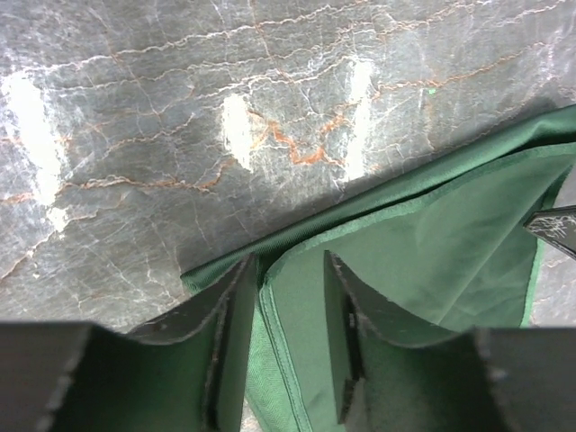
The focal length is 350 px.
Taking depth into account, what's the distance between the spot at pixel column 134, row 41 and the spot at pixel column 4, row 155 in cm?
5.5 cm
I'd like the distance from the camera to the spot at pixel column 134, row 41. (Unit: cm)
11.4 cm
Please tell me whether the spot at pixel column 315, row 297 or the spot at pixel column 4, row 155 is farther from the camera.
The spot at pixel column 315, row 297
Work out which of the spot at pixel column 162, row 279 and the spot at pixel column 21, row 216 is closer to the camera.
The spot at pixel column 21, row 216
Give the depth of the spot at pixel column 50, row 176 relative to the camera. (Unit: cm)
12.0 cm
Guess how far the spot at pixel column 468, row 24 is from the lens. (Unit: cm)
16.4 cm
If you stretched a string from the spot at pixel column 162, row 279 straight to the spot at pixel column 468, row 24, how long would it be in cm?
18.2 cm
